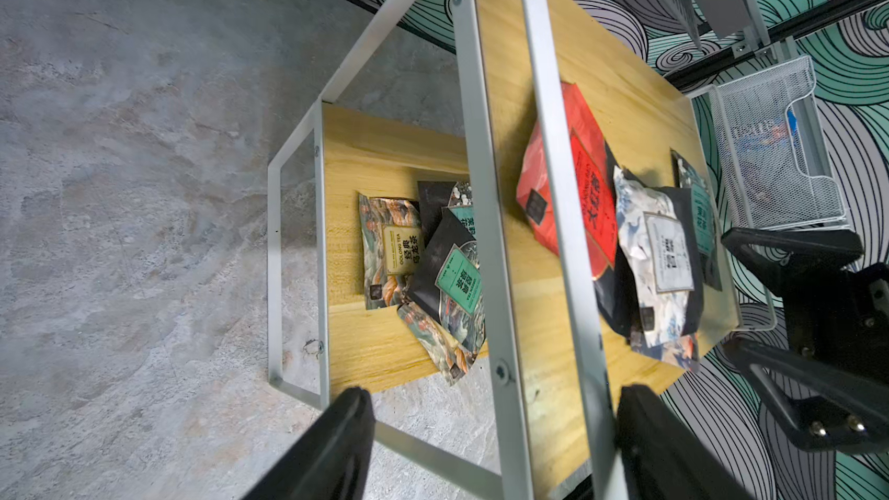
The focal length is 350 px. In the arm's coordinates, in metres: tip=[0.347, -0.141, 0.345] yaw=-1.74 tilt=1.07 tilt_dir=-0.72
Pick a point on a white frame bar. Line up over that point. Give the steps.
White frame bar: pixel (287, 150)
Spot straight below the gripper: (242, 365)
Gap right in the picture ≈ -0.012 m, after correcting for the viewing angle (in raw pixels, the point is right of the landing spot)
Gap up in the picture ≈ 0.178 m
Picture right, in the arm's axes = (cos(yaw), sin(yaw)) = (cos(-1.74), sin(-1.74)) = (-0.168, -0.986)
Picture up, in the arm's axes = (-sin(yaw), cos(yaw)) = (0.986, -0.168)
Move = gap right × picture right + gap up × picture up = -0.012 × (-0.168, -0.986) + 0.178 × (0.986, -0.168) = (0.178, -0.018) m
Target = tip + move = (0.347, -0.141) + (0.178, -0.018) = (0.525, -0.159) m
Distance to move = √(0.178² + (-0.018)²) = 0.179 m
Lined up before moving (within 0.02 m)? 0.179 ≥ 0.02, so no
